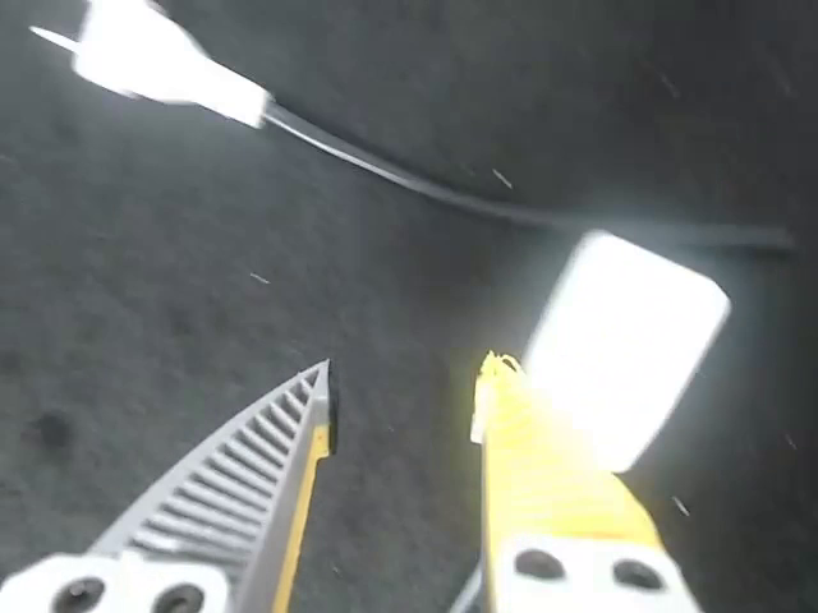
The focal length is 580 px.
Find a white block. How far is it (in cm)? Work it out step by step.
Pixel: (626, 346)
Endpoints: (543, 307), (685, 388)
Apparent span = √((685 − 543)² + (388 − 307)²) = 163 px
Actual span ≈ 4.1 cm
Distance from the camera = focal length × actual span ÷ apparent span = 580 × 4.1 ÷ 163 = 14.6 cm
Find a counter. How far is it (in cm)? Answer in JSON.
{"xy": [193, 256], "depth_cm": 15.7}
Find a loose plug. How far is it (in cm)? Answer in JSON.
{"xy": [155, 58], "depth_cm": 14.6}
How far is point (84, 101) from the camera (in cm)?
15.4
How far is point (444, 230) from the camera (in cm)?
14.9
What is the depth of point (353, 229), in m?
0.151
